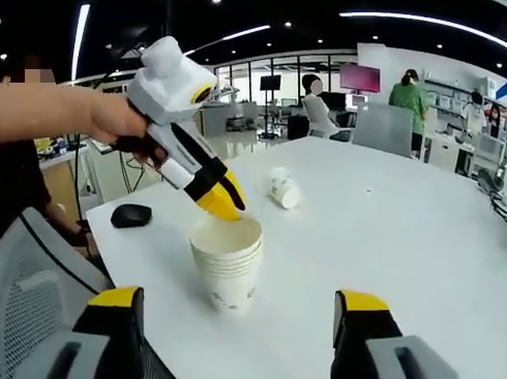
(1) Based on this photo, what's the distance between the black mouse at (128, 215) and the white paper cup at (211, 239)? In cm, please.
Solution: They're about 29.6 cm apart.
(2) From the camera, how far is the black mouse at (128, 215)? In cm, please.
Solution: About 42.6 cm from the camera.
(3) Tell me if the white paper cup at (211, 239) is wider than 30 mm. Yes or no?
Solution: yes
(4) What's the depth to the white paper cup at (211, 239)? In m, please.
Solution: Roughly 0.216 m from the viewpoint.
